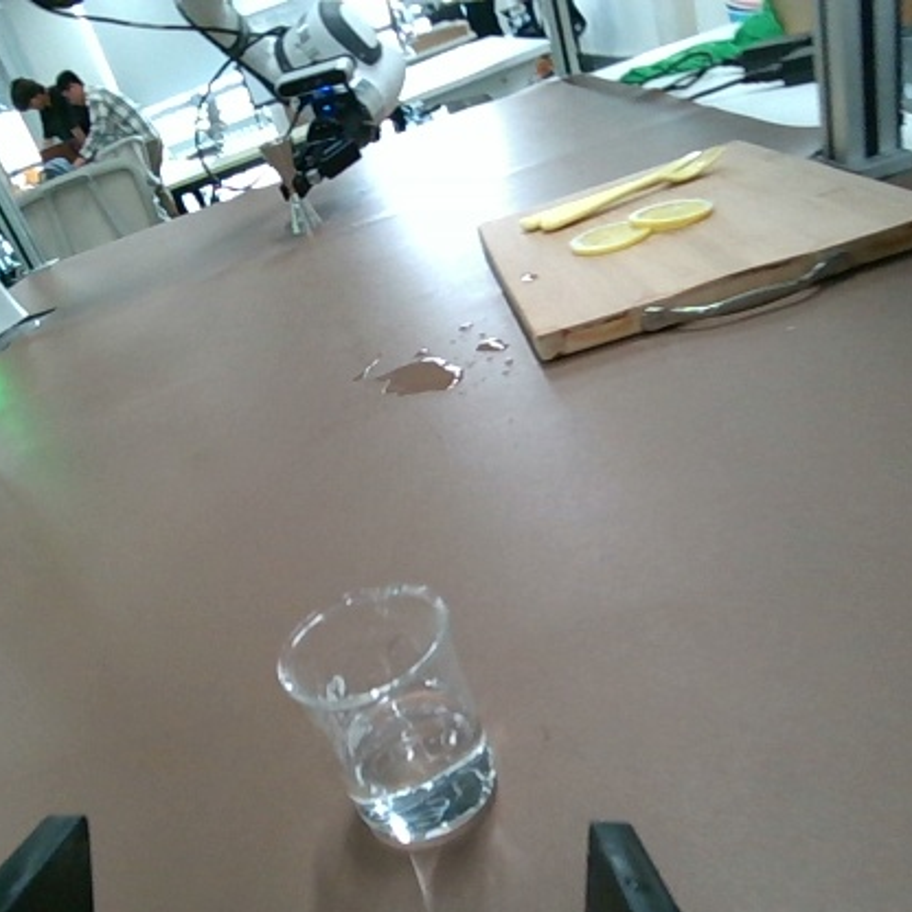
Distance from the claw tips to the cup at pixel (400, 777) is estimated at 64 millimetres.
